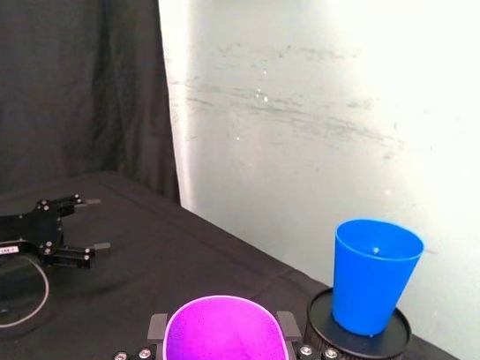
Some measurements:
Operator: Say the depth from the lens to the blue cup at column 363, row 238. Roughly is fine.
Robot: 12 inches
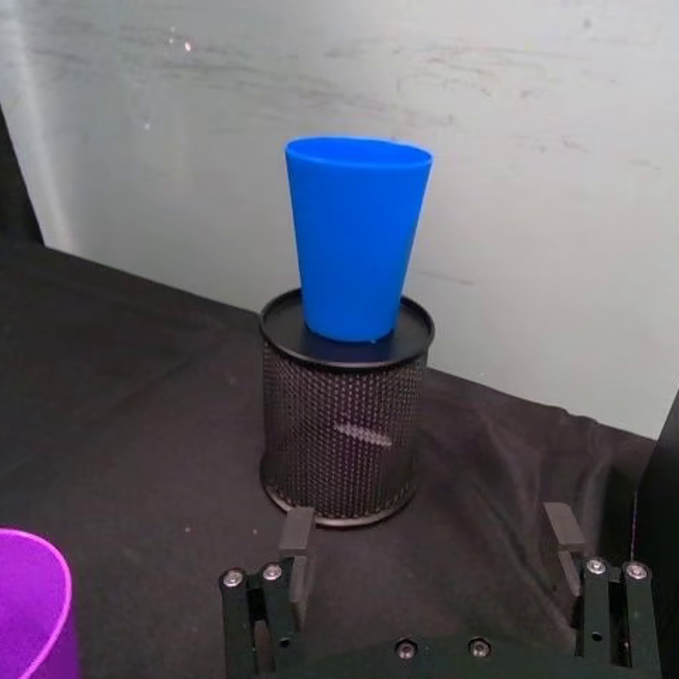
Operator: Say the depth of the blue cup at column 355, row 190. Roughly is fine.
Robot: 8 inches
